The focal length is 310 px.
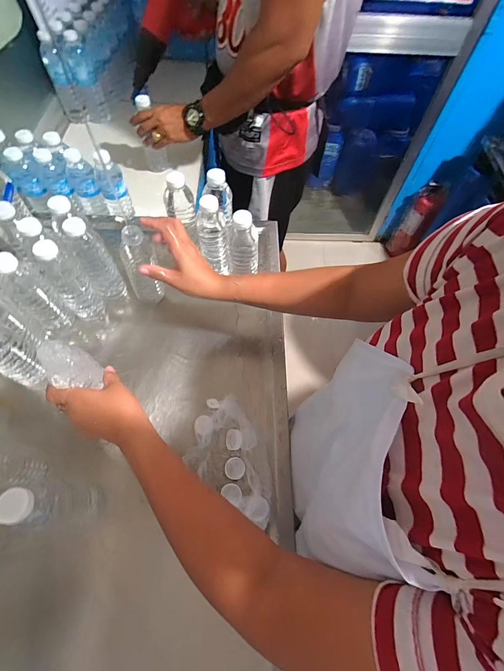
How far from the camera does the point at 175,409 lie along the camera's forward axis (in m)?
0.526

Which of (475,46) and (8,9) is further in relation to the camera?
(475,46)

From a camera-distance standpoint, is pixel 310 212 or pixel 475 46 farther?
pixel 310 212

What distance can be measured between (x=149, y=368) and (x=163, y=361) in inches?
1.08

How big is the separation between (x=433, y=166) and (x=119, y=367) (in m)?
1.759

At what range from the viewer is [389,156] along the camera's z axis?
2.043 metres

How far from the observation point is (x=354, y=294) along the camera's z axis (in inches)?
18.33

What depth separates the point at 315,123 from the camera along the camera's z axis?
0.801 metres

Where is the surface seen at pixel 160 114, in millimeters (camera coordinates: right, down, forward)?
(-209, -507, 703)

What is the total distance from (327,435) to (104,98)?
44.47 inches

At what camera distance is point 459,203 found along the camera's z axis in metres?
1.307

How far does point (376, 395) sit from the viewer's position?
27.8 cm

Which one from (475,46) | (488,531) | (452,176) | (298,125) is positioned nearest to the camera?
(488,531)

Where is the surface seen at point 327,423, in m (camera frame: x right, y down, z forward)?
(0.086, 0.099, 0.348)

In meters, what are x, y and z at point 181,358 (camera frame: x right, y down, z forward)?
(-0.131, 0.044, 0.574)

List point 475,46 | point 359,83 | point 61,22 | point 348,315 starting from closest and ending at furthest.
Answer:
point 348,315 → point 61,22 → point 475,46 → point 359,83

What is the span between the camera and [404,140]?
1.973 metres

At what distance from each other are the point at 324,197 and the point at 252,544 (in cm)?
228.4

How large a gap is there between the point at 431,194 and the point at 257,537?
173.0 centimetres

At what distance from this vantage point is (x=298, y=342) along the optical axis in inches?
57.66

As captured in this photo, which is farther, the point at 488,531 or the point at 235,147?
the point at 235,147

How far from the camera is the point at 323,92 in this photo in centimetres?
72.5

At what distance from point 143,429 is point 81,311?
0.315 meters
